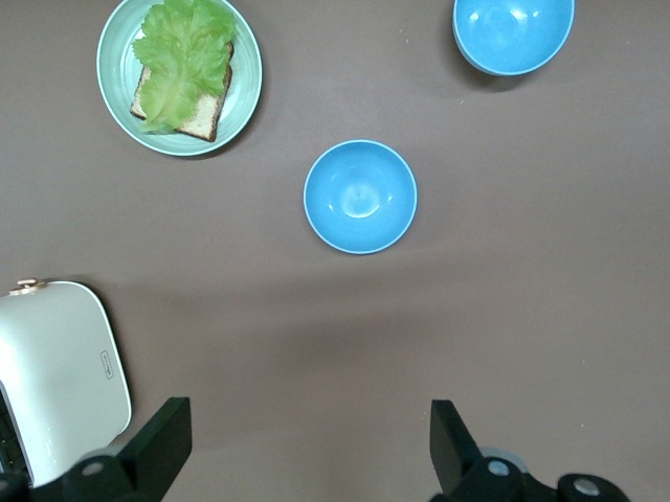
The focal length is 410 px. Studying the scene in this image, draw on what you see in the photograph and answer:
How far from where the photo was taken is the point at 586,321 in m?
0.555

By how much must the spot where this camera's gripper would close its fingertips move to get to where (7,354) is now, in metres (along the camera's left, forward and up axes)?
(0.315, 0.232, -0.035)

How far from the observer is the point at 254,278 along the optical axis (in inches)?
21.61

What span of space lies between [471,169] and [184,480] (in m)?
0.605

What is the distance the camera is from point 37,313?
1.474 ft

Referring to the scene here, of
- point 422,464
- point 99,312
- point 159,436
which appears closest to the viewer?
point 159,436

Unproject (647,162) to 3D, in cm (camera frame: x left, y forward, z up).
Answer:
(-40.0, 52.0, 12.0)

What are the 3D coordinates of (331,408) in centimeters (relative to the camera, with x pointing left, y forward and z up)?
(1.0, 57.8, -21.8)

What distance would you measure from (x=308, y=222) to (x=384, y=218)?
0.101 metres

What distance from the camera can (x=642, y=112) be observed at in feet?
1.675

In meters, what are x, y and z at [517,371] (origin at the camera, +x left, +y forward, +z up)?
(-0.252, 0.567, -0.164)

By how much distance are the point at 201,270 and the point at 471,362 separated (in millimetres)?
393

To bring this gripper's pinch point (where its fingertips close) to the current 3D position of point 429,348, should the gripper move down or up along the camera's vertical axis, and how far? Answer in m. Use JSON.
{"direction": "down", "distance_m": 0.067}

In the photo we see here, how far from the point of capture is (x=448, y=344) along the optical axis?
56.1 centimetres

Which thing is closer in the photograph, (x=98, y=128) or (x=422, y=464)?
(x=98, y=128)

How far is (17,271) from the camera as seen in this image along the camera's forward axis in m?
0.550

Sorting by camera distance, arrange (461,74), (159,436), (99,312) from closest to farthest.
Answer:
(159,436)
(461,74)
(99,312)

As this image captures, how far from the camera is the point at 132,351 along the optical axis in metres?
0.567

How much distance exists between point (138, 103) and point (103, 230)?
176 mm

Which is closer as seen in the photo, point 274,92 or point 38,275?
point 274,92

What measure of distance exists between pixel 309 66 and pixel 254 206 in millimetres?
189

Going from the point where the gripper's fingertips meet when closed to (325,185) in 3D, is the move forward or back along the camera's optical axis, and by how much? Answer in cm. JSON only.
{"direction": "forward", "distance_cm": 34.2}

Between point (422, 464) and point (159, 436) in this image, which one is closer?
point (159, 436)

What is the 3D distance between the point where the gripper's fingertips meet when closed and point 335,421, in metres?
0.453

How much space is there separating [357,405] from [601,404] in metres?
0.348

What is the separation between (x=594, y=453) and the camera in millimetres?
586

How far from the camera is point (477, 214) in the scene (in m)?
0.533
